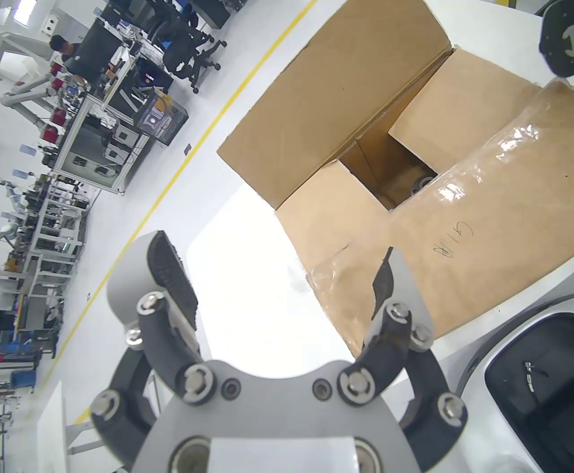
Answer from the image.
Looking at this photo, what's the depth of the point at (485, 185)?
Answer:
0.18 m
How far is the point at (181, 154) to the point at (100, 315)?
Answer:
2.28 m
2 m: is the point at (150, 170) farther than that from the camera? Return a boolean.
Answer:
true
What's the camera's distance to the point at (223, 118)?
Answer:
2.06 m
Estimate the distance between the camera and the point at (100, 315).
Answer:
2.63 m
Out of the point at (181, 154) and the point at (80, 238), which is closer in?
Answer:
the point at (181, 154)
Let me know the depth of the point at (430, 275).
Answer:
0.19 m
